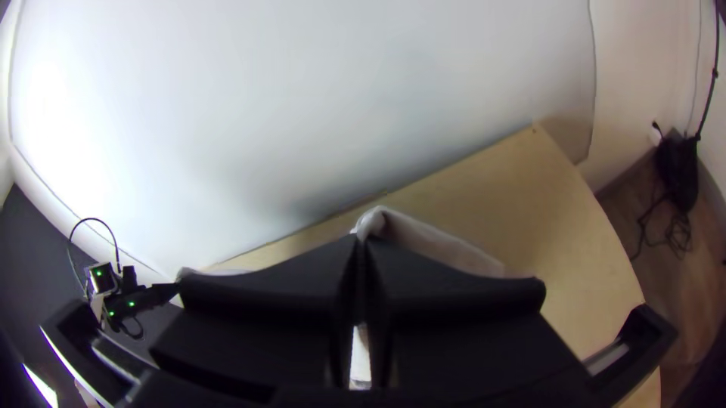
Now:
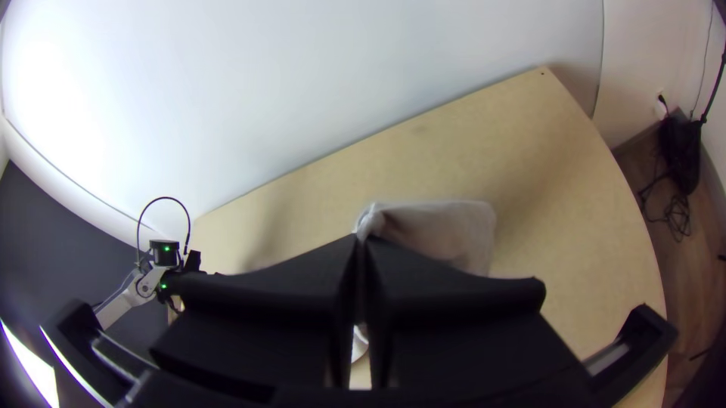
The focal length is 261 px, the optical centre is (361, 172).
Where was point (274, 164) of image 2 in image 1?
[279, 223]
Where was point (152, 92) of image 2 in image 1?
[161, 150]
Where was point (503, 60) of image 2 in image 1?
[496, 120]
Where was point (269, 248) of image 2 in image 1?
hidden
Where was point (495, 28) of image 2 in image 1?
[488, 91]
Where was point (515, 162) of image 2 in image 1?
[507, 223]
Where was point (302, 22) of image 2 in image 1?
[306, 95]
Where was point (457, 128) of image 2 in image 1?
[453, 191]
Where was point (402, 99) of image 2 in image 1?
[401, 164]
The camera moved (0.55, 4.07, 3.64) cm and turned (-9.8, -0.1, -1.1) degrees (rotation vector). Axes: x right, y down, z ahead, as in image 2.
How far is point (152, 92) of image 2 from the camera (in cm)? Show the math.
Match in image 1: (161, 150)
Lens distortion: too large to triangulate
Estimated depth: about 41.8 cm
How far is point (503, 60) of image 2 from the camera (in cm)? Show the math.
Match in image 1: (496, 120)
Lens distortion: too large to triangulate
Estimated depth: about 45.8 cm
